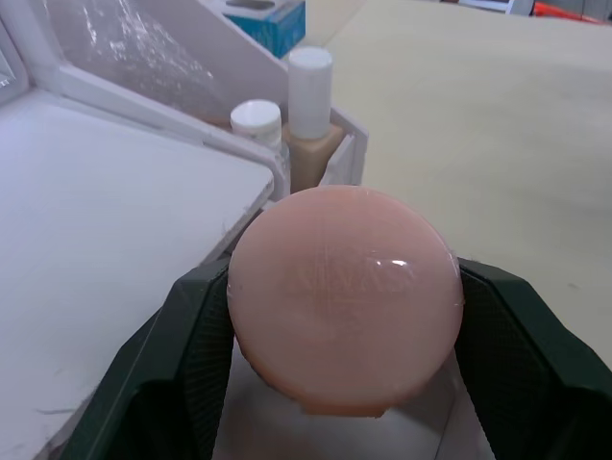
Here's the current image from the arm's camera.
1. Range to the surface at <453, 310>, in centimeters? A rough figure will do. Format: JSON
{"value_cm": 8}
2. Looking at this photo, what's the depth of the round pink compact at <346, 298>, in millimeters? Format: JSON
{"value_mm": 83}
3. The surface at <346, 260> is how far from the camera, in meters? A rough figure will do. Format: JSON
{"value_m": 0.09}
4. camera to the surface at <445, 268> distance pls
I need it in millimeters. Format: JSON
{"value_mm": 87}
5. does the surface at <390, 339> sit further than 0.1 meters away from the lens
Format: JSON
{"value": false}
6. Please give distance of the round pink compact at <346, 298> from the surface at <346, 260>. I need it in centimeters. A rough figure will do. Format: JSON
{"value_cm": 1}
